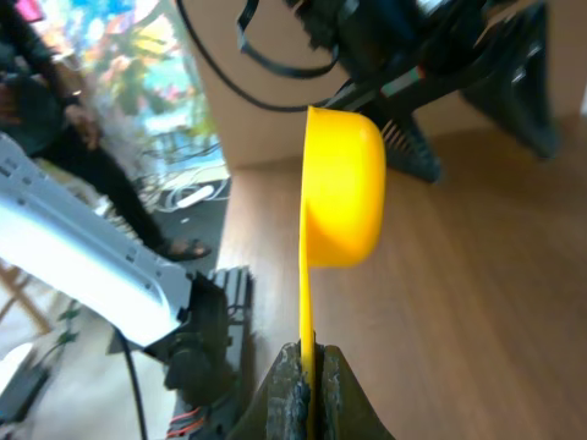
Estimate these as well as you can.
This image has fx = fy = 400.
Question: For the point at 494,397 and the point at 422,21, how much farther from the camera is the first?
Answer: approx. 21.0 cm

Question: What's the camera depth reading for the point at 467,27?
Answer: approx. 18.8 cm

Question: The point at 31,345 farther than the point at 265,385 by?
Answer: approx. 167.9 cm

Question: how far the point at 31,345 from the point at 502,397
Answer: approx. 192.5 cm

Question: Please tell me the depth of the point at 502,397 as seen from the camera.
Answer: approx. 41.4 cm

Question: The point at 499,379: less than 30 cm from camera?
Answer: no

